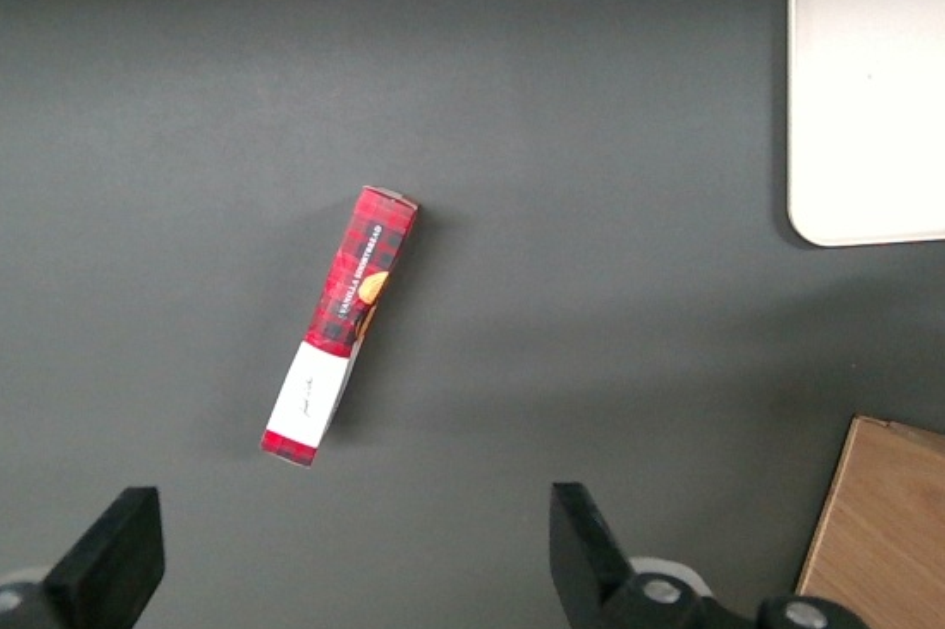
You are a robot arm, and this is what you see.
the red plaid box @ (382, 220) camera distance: 0.473 meters
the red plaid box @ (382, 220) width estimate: 0.041 meters
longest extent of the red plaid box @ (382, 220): 0.215 meters
